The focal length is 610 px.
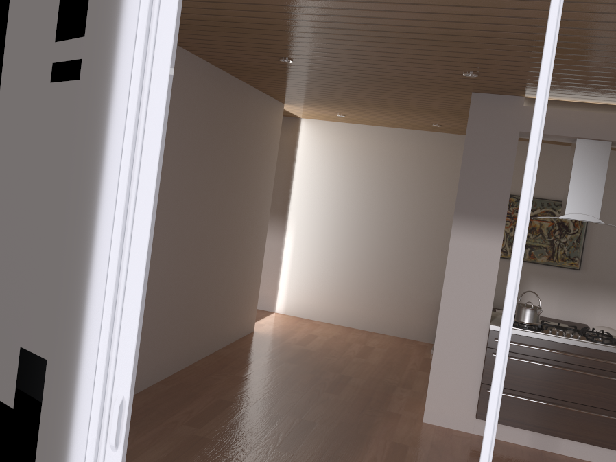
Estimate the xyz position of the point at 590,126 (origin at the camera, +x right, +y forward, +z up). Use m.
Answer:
(2.14, 4.61, 0.79)

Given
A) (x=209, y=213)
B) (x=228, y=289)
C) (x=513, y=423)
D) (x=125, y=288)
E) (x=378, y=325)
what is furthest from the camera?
(x=378, y=325)

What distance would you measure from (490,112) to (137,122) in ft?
11.9

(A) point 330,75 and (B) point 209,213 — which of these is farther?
(B) point 209,213

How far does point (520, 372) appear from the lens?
4735mm

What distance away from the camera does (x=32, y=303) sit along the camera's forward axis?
6.25 feet

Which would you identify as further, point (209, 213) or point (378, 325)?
point (378, 325)

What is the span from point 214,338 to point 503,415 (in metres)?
2.82

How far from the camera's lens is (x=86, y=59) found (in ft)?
6.00

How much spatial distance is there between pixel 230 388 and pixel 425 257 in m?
3.60

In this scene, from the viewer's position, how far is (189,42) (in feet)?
14.4

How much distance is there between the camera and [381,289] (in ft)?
26.4

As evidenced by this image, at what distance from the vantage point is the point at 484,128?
4.82 m

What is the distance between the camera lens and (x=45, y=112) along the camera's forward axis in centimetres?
187

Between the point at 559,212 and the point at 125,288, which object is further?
the point at 559,212

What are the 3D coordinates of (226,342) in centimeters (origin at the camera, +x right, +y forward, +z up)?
(-86, 645, -118)

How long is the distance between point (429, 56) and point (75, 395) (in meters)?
2.95

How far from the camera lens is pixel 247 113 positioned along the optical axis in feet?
19.9

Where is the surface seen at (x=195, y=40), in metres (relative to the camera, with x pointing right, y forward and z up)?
(-0.80, 4.28, 1.35)

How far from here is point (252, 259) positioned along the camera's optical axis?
22.4 feet

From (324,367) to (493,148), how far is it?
9.08 feet

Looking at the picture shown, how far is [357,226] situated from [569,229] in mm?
2611

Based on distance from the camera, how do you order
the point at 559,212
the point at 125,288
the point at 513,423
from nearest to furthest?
the point at 125,288, the point at 513,423, the point at 559,212
